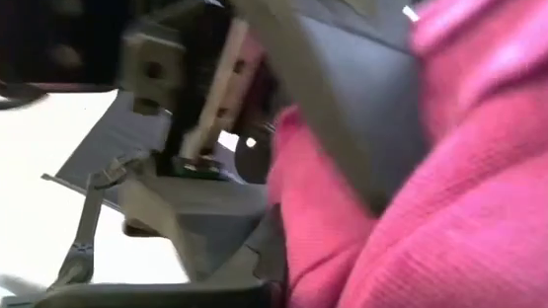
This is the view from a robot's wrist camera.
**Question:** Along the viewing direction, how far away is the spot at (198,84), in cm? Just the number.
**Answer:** 12

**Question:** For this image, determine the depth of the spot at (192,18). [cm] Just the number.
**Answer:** 11

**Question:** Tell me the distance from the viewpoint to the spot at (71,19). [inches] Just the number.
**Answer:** 4

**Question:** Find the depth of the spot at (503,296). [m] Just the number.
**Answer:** 0.04

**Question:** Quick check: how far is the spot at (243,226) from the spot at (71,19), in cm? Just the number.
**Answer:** 9

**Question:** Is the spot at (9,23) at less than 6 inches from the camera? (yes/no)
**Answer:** yes

